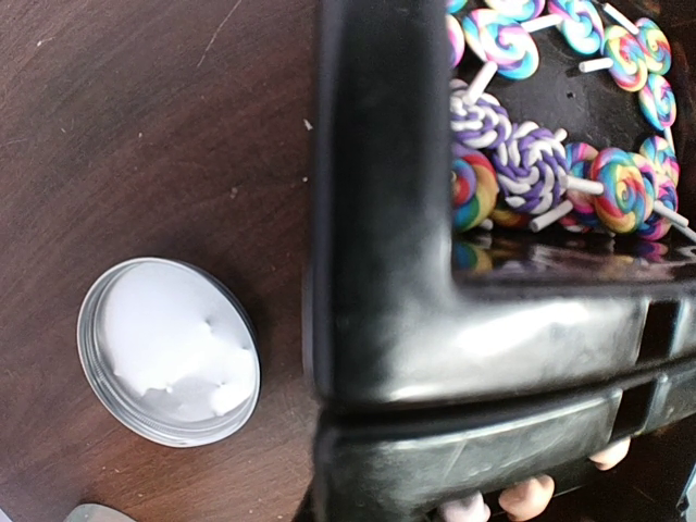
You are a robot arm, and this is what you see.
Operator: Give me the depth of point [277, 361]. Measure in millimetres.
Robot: Somewhere near 150 millimetres.
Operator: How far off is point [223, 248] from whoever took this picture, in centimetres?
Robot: The camera is 14.0 centimetres from point [223, 248].
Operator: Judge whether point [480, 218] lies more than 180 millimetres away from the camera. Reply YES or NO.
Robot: NO
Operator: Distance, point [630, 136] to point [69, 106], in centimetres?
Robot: About 24.0 centimetres, straight-line.
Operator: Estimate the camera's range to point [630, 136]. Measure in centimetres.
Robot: Its depth is about 10.9 centimetres.
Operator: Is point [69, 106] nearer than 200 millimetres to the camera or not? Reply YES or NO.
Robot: YES
